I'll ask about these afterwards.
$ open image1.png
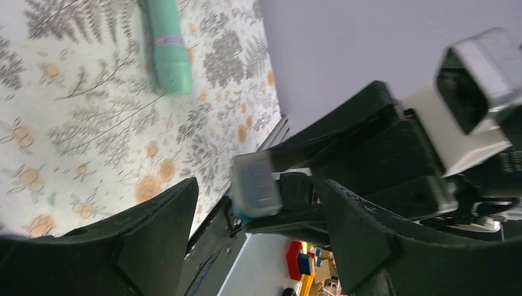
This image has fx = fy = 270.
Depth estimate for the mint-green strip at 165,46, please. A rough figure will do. Close to 320 mm.
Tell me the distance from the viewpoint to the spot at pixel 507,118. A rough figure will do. I'd estimate 126 mm.
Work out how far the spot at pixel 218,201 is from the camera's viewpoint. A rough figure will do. The camera is 473 mm from the spot at pixel 218,201.
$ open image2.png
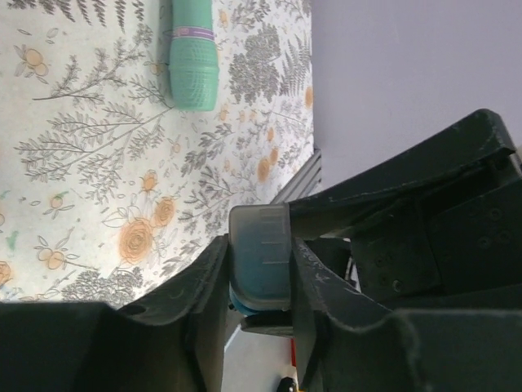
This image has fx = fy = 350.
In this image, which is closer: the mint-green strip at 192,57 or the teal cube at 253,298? Looks like the teal cube.
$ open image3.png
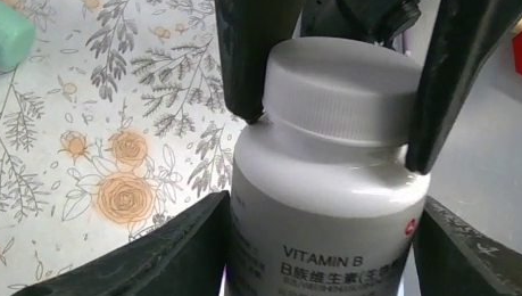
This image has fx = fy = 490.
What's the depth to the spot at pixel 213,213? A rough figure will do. I'd estimate 128 mm.
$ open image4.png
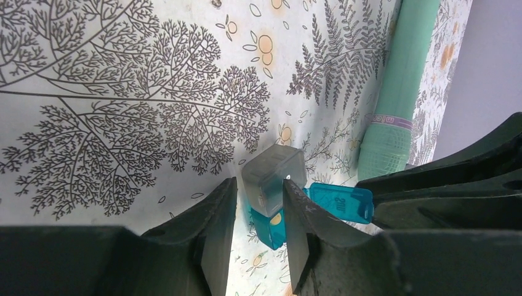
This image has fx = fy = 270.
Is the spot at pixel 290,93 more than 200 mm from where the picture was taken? no
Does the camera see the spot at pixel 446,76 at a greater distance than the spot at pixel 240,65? yes
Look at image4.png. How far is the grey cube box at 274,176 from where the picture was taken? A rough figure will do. Looks like 144 mm.
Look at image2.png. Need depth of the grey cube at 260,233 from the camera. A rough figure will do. Estimated at 130 mm.
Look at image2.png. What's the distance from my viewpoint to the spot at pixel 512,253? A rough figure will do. About 133 mm.
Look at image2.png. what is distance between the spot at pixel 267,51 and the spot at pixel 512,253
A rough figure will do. Straight line: 434 mm.
